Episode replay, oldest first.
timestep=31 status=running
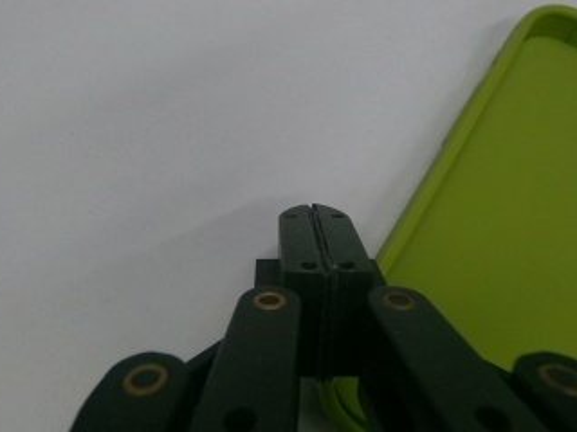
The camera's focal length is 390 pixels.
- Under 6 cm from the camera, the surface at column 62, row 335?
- no
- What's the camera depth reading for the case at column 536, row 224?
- 11.3 cm
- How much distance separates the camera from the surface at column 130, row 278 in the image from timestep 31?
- 10.9 cm
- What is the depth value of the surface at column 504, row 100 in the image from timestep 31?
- 13.0 cm
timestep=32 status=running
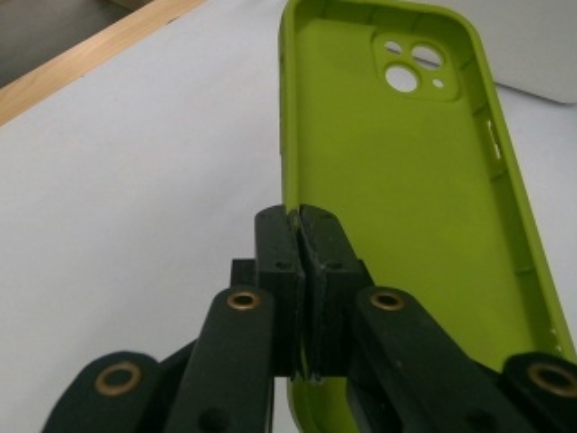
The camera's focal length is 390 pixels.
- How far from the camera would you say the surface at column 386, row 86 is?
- 13.6 cm
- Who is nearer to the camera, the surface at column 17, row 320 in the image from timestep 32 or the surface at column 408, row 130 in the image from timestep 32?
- the surface at column 408, row 130 in the image from timestep 32
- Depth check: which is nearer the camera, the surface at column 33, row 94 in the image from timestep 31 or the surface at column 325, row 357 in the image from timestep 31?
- the surface at column 325, row 357 in the image from timestep 31
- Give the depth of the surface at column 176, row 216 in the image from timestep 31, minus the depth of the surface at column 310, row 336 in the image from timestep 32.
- 3.7 cm
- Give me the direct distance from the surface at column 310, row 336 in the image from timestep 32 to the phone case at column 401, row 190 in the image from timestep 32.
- 5.3 cm
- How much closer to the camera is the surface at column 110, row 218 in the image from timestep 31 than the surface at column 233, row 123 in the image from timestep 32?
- 21.0 cm
